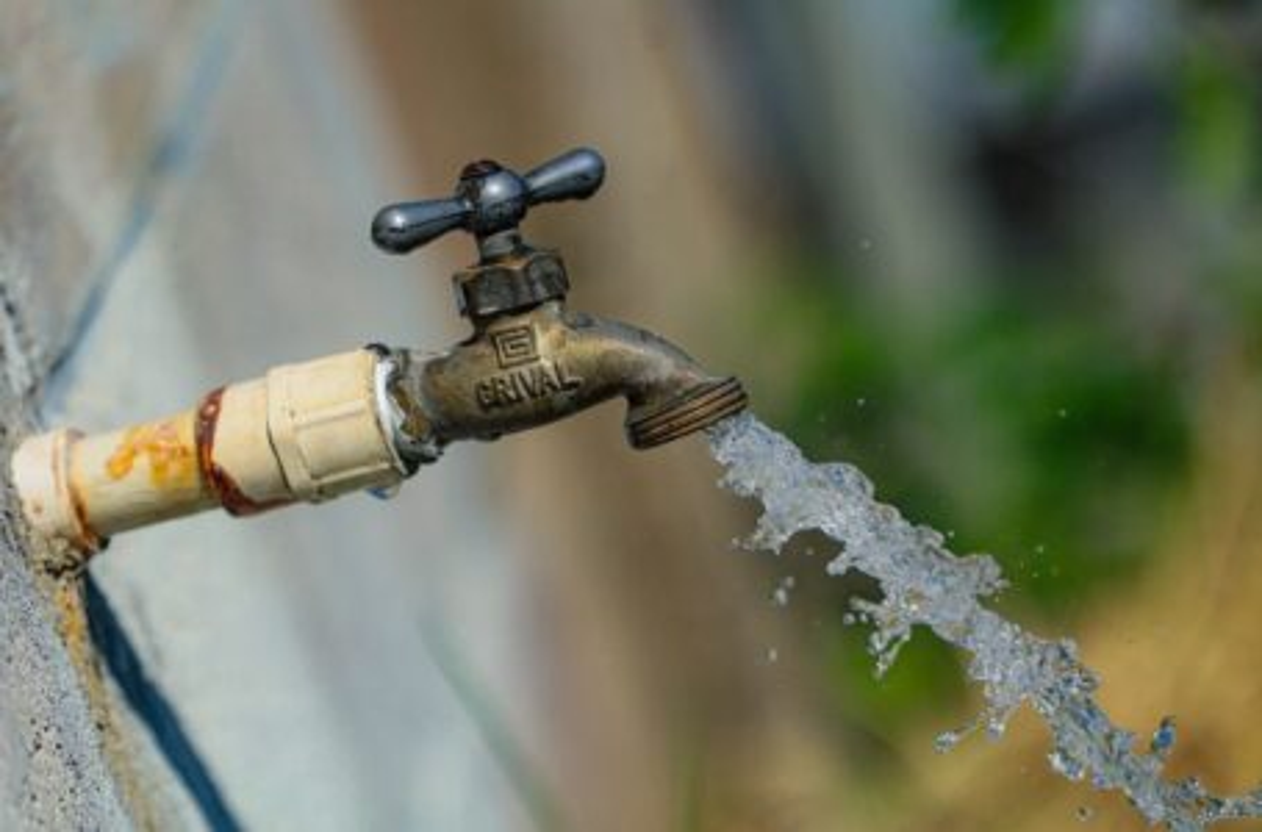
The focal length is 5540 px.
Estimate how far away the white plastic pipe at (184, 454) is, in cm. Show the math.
Edges: (17, 496), (386, 414)
Actual span ≈ 8.0 cm
Span in pixels = √((386 − 17)² + (496 − 414)²) = 378 px
Distance = focal length × actual span ÷ span in pixels = 5540 × 8.0 ÷ 378 = 117.2 cm
